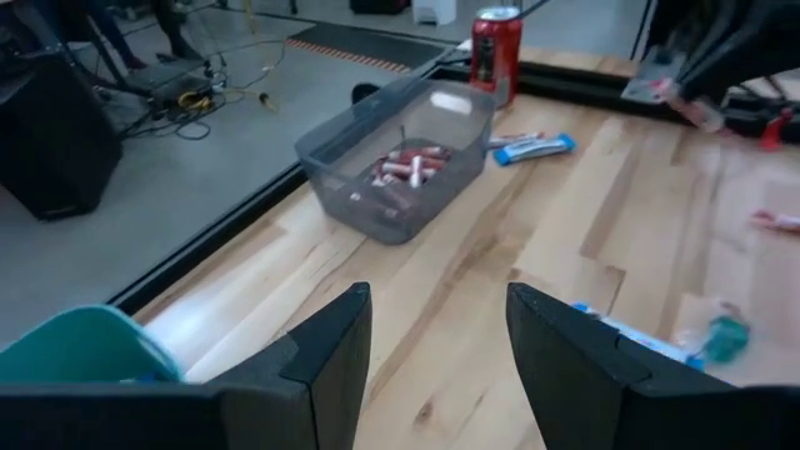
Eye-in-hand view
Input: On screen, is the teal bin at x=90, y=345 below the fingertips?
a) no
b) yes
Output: b
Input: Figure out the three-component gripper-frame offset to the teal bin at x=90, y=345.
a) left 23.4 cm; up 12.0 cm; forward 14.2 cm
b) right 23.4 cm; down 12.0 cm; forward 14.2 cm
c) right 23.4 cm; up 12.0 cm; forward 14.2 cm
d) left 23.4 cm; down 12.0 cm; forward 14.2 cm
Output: d
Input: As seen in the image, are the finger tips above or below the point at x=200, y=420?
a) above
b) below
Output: a
